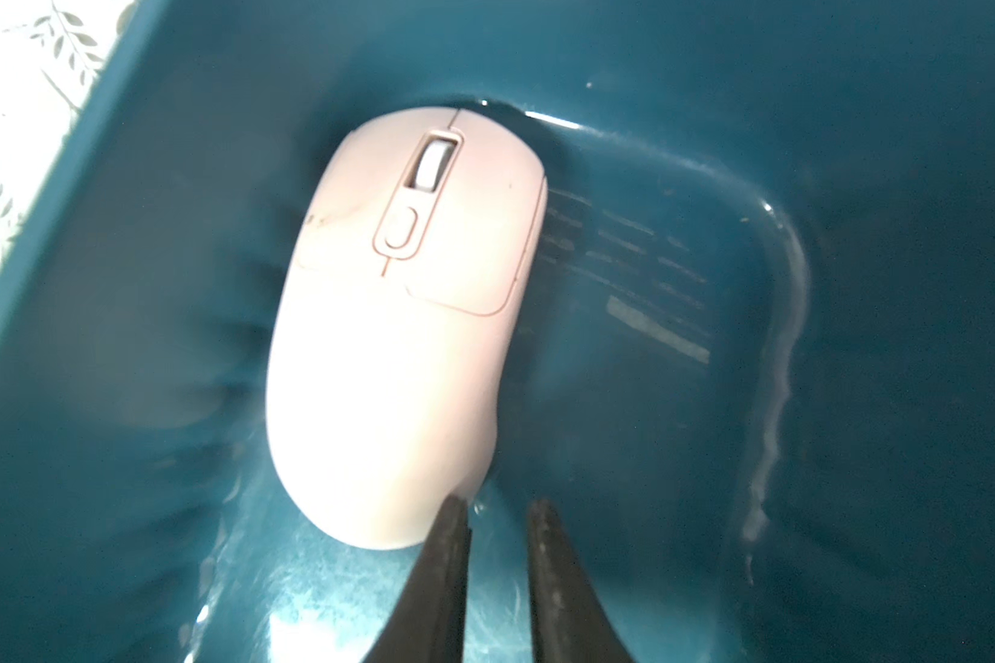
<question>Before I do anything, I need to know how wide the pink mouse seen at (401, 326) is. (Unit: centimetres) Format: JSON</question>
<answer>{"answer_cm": 5.4}</answer>
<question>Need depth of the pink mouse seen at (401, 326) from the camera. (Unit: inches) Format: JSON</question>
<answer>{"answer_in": 3.6}</answer>
